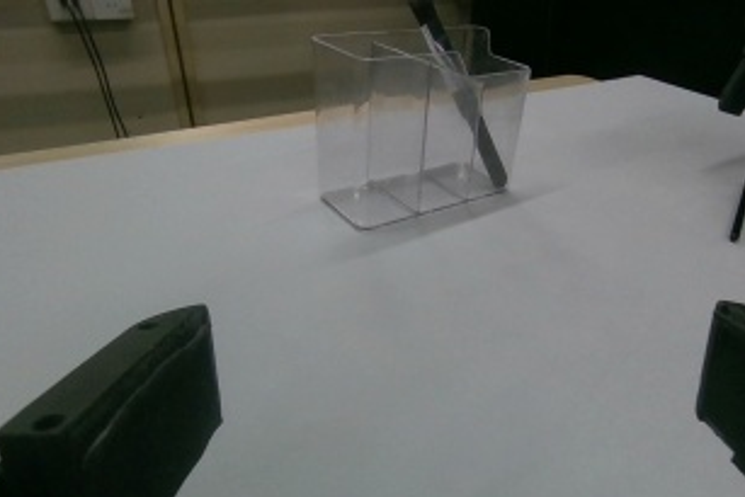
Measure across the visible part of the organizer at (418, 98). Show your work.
Actual span: about 13.1 cm
Edges: (319, 132), (520, 123)
Span in the image = sqrt((520 - 319)^2 + (132 - 123)^2) = 201 px
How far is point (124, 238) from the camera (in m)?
0.301
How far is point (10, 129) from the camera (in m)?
1.212
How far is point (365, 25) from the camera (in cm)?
163.4
